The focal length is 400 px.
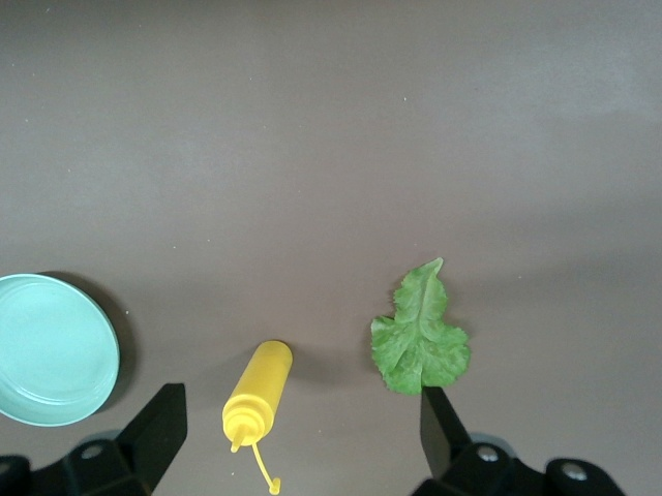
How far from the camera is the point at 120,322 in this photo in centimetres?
49.9

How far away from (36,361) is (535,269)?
0.629m

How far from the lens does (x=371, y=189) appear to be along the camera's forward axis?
0.456m

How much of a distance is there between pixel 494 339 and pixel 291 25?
1.408 feet

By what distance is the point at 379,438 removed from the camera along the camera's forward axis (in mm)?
514

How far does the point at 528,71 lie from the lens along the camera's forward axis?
1.400 feet

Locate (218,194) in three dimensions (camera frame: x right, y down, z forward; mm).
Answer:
(-133, -64, 464)

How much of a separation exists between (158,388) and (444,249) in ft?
1.311

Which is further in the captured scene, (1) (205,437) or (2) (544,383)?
(1) (205,437)

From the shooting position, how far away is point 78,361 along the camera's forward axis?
1.655 feet

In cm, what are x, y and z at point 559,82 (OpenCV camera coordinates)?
(24.3, -18.1, 42.7)

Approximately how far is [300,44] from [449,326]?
361 mm

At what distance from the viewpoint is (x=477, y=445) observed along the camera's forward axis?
109 millimetres

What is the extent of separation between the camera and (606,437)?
19.66 inches

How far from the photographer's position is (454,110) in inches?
17.20

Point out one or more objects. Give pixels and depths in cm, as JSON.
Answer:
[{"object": "yellow squeeze bottle", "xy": [259, 398], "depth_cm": 36.5}, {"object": "lettuce leaf", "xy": [418, 341], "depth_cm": 47.6}]

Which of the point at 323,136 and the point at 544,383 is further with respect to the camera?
the point at 544,383

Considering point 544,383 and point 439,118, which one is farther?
point 544,383
